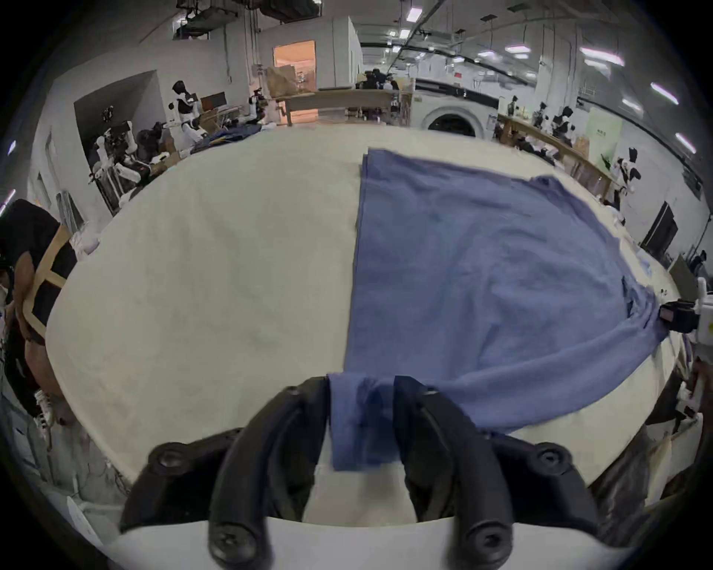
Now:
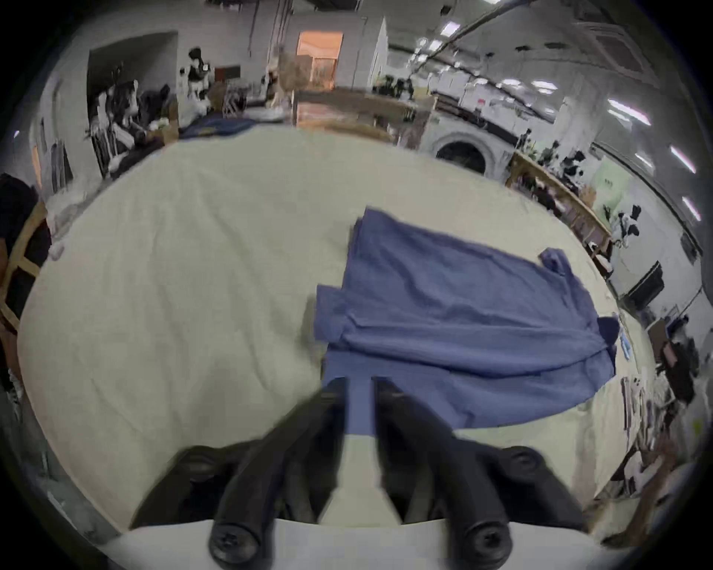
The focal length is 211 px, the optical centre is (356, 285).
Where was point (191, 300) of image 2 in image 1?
[243, 218]
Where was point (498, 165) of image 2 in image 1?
[487, 129]
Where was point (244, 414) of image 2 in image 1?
[295, 270]
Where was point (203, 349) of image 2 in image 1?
[256, 240]
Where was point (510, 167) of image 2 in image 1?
[498, 129]
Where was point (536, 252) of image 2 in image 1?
[529, 176]
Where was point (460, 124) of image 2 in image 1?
[442, 98]
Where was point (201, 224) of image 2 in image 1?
[241, 184]
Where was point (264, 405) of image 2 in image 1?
[312, 260]
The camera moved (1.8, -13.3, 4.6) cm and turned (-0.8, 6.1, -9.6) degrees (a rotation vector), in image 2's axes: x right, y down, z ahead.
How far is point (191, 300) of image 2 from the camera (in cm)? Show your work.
In image 1: (243, 218)
Lens distortion: too large to triangulate
Depth by eye ≈ 18.1 cm
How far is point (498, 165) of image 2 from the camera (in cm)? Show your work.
In image 1: (487, 129)
Lens distortion: too large to triangulate
Depth by eye ≈ 100.5 cm
